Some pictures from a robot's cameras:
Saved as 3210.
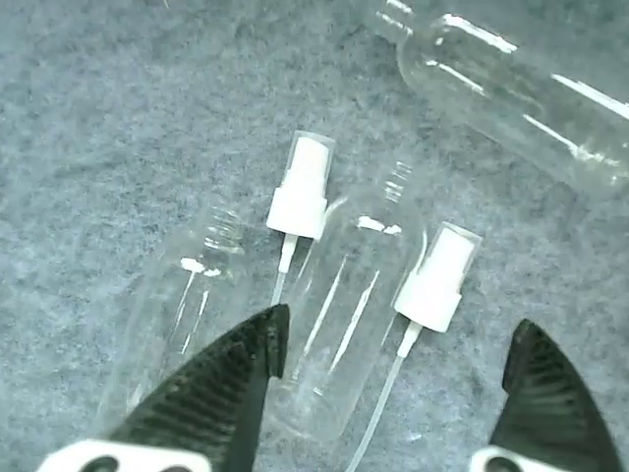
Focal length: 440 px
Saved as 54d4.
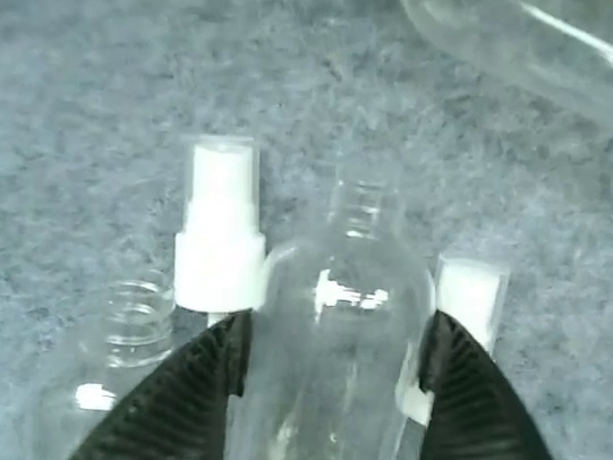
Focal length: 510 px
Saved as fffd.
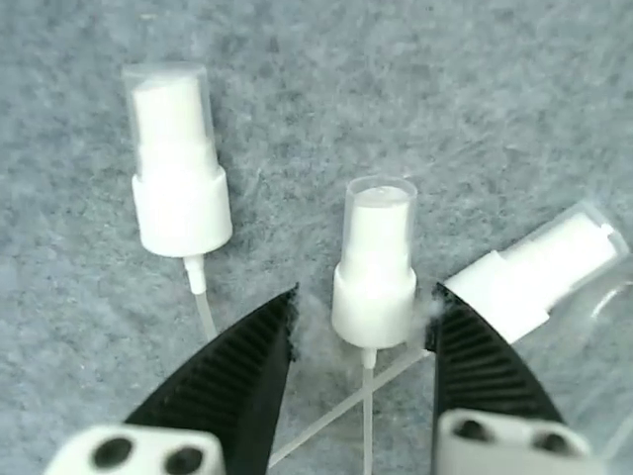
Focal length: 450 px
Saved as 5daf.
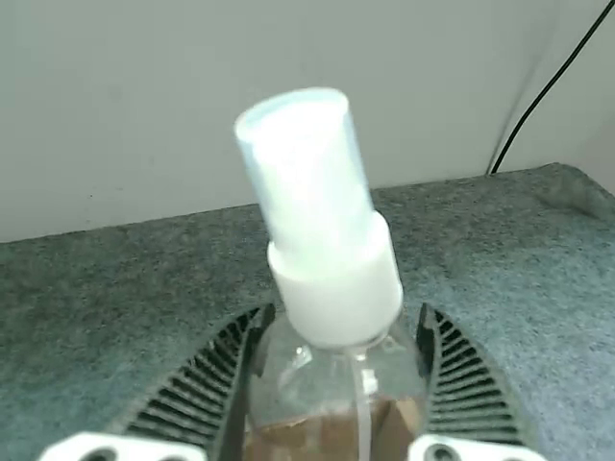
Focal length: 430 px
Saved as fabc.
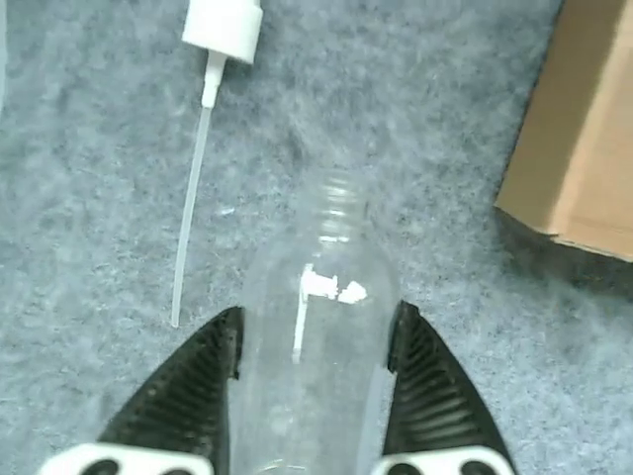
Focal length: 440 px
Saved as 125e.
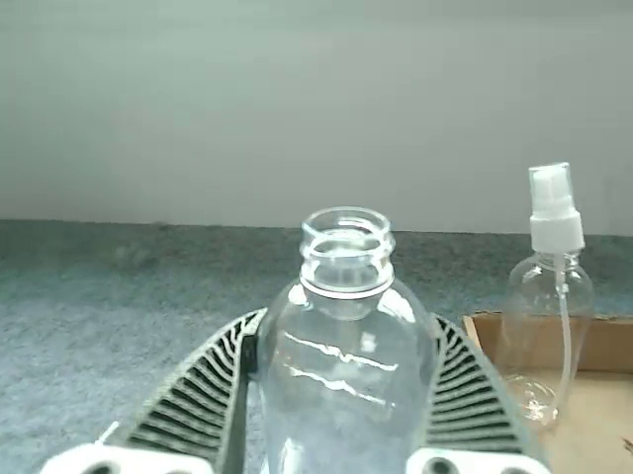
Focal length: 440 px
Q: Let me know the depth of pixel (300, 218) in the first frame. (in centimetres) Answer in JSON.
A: {"result_cm": 18.0}
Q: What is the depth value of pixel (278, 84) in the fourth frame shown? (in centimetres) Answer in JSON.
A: {"result_cm": 26.9}
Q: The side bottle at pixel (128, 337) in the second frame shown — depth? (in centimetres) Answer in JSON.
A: {"result_cm": 14.8}
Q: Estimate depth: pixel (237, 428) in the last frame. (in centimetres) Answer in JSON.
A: {"result_cm": 9.1}
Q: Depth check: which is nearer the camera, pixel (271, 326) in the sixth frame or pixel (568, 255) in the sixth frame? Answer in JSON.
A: {"result": "pixel (271, 326) in the sixth frame"}
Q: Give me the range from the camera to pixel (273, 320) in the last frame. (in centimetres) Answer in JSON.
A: {"result_cm": 11.7}
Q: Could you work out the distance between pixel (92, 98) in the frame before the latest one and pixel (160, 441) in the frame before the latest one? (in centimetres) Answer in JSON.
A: {"result_cm": 12.9}
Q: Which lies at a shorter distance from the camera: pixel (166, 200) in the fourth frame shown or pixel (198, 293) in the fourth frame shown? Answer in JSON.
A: {"result": "pixel (198, 293) in the fourth frame shown"}
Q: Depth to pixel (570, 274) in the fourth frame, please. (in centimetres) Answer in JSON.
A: {"result_cm": 27.0}
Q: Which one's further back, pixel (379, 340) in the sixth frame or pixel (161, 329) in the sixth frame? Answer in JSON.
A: {"result": "pixel (161, 329) in the sixth frame"}
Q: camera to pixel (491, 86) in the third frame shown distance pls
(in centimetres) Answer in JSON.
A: {"result_cm": 11.8}
